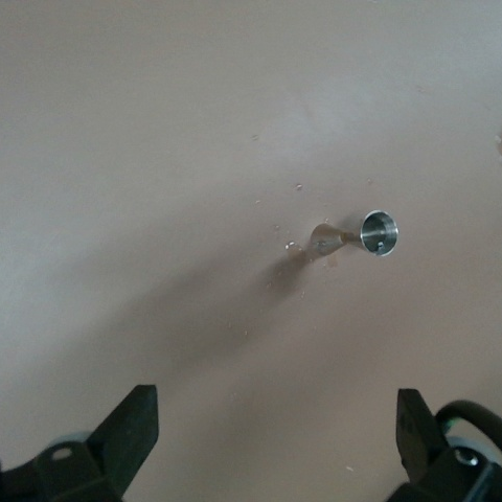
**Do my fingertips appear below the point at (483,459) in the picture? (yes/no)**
No

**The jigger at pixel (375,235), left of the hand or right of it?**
Right

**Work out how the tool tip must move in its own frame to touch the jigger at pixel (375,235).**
Right: 89 millimeters, up: 59 millimeters, forward: 283 millimeters

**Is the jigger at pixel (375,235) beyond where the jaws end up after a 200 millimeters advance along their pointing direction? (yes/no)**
Yes

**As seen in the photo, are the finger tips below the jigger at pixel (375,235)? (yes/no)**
Yes

